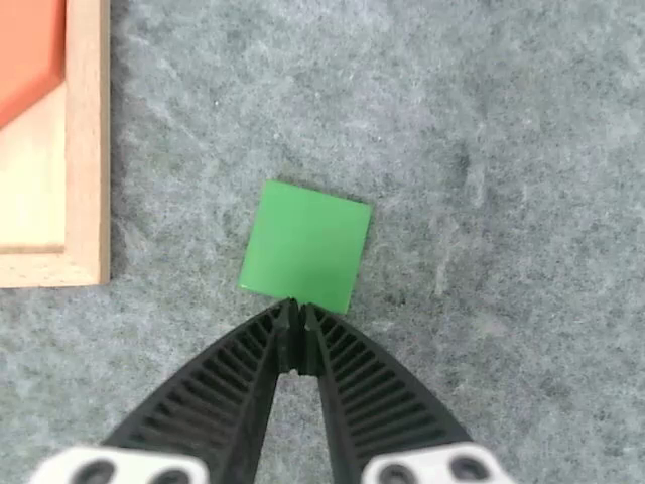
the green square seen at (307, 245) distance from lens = 5.8in.
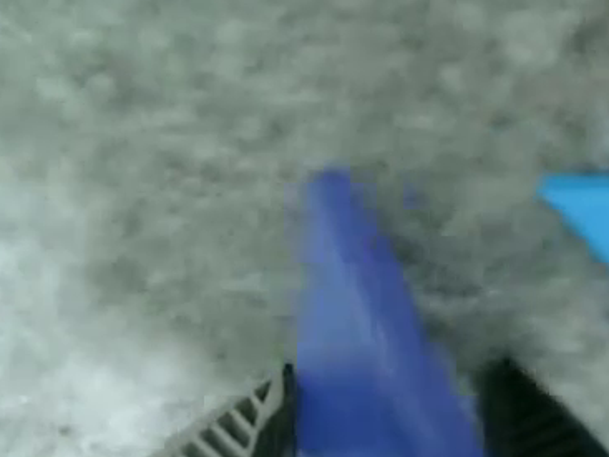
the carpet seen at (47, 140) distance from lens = 3.9in.
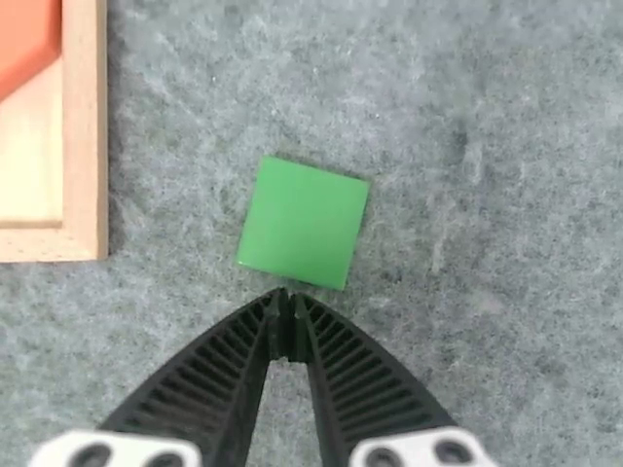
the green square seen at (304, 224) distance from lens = 5.5in.
